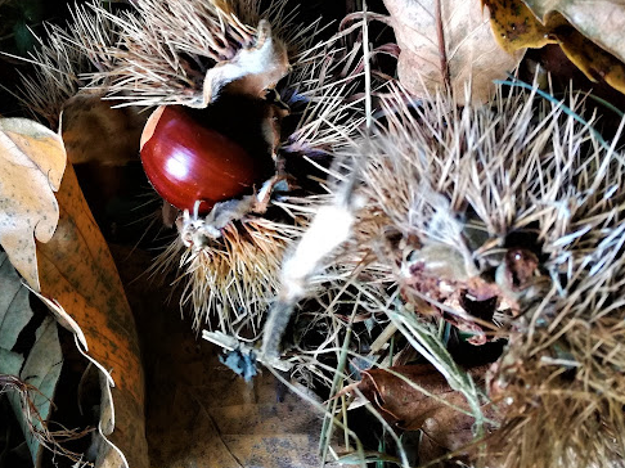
Please give distance of point <219, 178> from the shiny chestnut shell at <194, 161>.
Answer: Roughly 6mm in a straight line.
Can you tell if point <229, 131> is more than 300mm away from the camera?
Answer: No.
Give me the range from the camera to the shiny chestnut shell at <194, 161>.
Answer: Estimated at 218mm.
distance from camera to the spiny chestnut husk at <225, 124>?
Answer: The spiny chestnut husk at <225, 124> sits about 227mm away.
From where this photo was taken, how far away is point <219, 178>?
Answer: Roughly 220mm.
